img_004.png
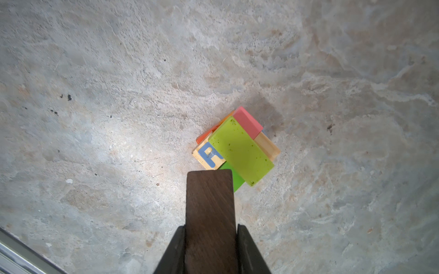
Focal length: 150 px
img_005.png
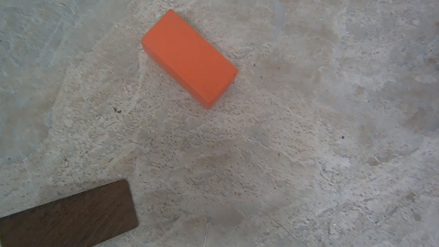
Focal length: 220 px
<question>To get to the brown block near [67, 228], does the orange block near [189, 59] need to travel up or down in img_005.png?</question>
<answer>Down</answer>
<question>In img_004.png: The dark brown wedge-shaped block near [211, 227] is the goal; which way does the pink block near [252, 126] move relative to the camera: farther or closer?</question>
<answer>Closer</answer>
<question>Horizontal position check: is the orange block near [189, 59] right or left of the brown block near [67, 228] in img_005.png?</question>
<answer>Right</answer>
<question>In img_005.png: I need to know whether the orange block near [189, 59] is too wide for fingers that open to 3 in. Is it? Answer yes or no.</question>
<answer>No</answer>
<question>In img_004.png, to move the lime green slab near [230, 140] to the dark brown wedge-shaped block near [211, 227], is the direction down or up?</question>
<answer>Down</answer>
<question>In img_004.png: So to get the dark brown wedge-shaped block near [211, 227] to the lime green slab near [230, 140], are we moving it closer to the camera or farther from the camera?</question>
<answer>Farther</answer>
